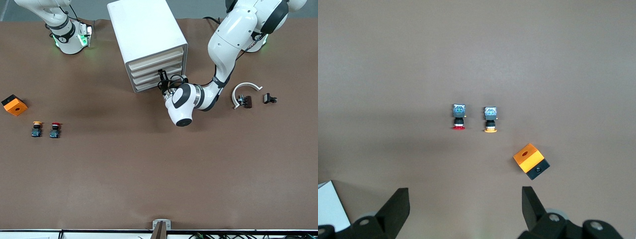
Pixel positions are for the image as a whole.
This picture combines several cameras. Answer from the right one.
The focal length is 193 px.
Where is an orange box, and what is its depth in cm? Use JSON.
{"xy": [531, 160], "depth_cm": 55.5}
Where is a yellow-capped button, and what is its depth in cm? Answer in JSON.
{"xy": [490, 119], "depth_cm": 57.6}
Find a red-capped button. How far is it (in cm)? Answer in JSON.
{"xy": [458, 117], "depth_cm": 57.1}
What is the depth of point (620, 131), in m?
0.64
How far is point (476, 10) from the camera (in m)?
0.55
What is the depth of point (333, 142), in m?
0.59
